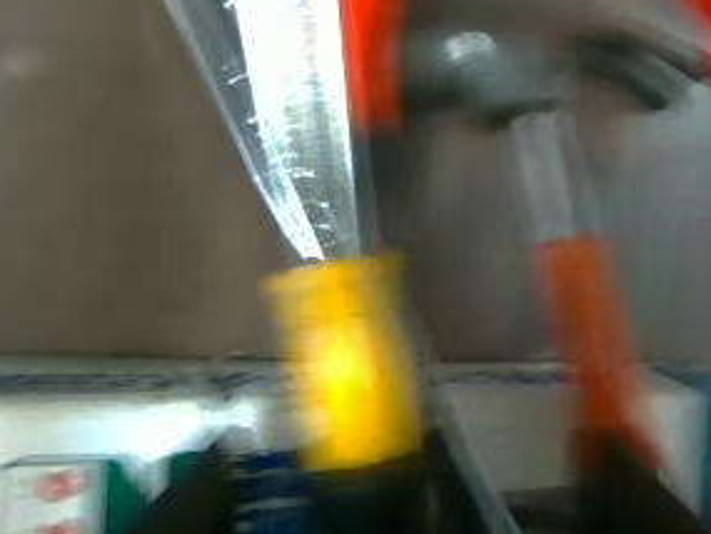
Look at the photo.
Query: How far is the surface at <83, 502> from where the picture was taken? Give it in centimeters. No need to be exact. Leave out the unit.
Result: 11
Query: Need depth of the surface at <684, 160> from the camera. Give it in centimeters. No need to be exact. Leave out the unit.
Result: 16
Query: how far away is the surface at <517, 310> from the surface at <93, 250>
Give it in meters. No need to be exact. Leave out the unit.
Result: 0.07
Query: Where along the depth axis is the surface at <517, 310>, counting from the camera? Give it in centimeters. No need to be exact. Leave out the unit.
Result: 15
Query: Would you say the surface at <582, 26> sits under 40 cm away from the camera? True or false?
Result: True.
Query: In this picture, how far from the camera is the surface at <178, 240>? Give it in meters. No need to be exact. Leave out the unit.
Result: 0.13
